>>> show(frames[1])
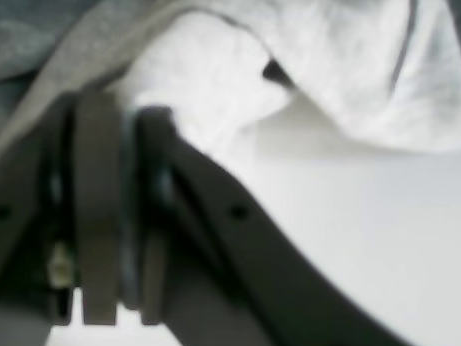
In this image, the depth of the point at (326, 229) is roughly 21.0 cm.
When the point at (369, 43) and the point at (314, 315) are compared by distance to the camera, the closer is the point at (314, 315).
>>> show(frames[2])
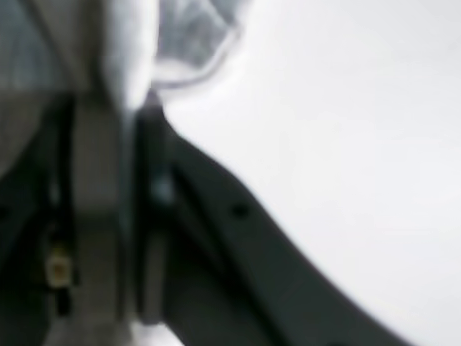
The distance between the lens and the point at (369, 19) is 12.2 cm.
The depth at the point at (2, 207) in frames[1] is 8.1 cm.
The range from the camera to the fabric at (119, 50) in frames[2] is 10.8 cm.
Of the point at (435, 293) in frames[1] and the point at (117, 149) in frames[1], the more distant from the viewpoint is the point at (435, 293) in frames[1].
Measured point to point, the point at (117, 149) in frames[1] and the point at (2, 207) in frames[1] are 2.3 cm apart.
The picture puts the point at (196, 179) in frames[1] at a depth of 9.2 cm.
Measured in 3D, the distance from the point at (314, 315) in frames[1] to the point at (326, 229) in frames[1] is 14.5 cm.
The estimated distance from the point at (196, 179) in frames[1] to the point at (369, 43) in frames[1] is 8.6 cm.
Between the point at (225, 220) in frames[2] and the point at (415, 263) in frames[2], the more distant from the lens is the point at (415, 263) in frames[2].
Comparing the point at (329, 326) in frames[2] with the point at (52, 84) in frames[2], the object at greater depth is the point at (52, 84) in frames[2].
